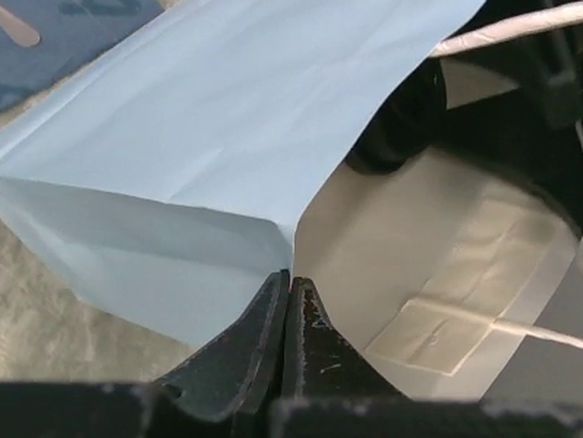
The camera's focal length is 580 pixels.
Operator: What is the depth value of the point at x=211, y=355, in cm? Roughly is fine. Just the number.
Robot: 9
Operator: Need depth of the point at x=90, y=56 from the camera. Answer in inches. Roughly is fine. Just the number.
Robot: 17
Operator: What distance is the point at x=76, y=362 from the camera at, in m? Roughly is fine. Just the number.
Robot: 0.38
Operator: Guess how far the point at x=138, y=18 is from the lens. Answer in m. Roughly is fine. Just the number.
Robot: 0.46
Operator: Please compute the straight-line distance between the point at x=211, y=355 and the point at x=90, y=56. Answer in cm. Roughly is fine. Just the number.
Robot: 40
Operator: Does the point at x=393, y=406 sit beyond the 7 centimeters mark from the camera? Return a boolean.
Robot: False
